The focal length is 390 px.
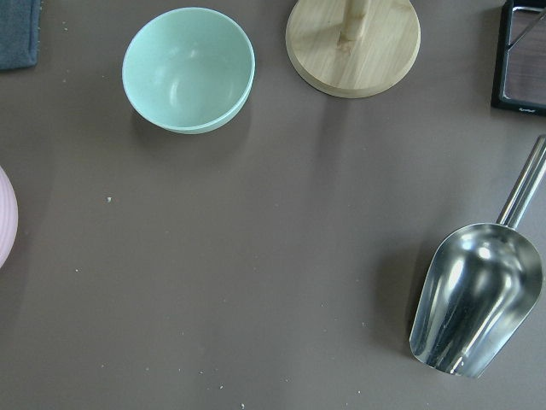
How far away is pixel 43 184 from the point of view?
440 mm

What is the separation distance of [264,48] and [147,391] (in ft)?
1.278

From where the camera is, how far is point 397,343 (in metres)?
0.387

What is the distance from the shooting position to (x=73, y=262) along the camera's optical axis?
42.1cm

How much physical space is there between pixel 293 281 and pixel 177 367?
145mm

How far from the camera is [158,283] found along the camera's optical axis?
16.20 inches

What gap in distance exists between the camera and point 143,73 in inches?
16.38

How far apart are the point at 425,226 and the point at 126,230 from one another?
0.315 metres

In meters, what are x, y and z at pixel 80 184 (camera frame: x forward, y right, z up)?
(0.438, -0.215, 0.021)

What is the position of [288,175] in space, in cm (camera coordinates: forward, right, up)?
(42.6, 1.6, 3.1)

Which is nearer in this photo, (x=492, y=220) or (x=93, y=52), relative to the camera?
(x=492, y=220)

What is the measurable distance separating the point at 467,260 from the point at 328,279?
0.438ft

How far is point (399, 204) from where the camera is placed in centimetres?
41.3

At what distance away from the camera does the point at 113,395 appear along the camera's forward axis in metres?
0.393

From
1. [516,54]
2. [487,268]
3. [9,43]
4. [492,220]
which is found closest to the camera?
[487,268]

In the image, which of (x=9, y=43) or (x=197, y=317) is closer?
(x=197, y=317)

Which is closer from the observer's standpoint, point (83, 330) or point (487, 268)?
point (487, 268)

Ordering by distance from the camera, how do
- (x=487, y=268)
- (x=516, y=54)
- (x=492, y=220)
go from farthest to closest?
1. (x=516, y=54)
2. (x=492, y=220)
3. (x=487, y=268)

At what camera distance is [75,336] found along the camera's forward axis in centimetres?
40.6

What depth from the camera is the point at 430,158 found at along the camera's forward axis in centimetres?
42.0

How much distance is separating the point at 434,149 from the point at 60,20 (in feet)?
1.534

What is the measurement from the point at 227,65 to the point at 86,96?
6.77 inches

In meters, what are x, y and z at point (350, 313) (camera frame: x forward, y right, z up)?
(0.395, 0.076, -0.110)
